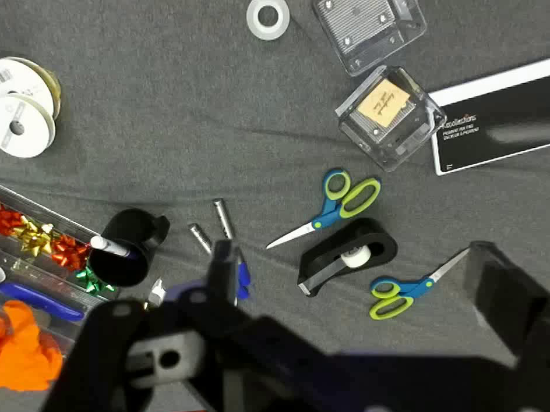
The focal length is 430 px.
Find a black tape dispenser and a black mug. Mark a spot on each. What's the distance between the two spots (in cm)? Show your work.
Black tape dispenser: at (348, 256), depth: about 65.8 cm
Black mug: at (122, 265), depth: about 63.3 cm
Gap across the image: about 34.0 cm
Depth gap = 65.8 - 63.3 = 2.5 cm
Straight-line distance = sqrt(gap across the image^2 + depth gap^2) = sqrt(34.0^2 + 2.5^2) = 34.1 cm
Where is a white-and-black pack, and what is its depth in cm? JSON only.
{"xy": [509, 113], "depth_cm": 60.4}
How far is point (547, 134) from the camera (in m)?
0.624
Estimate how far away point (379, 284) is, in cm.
75.0
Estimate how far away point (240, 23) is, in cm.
54.7
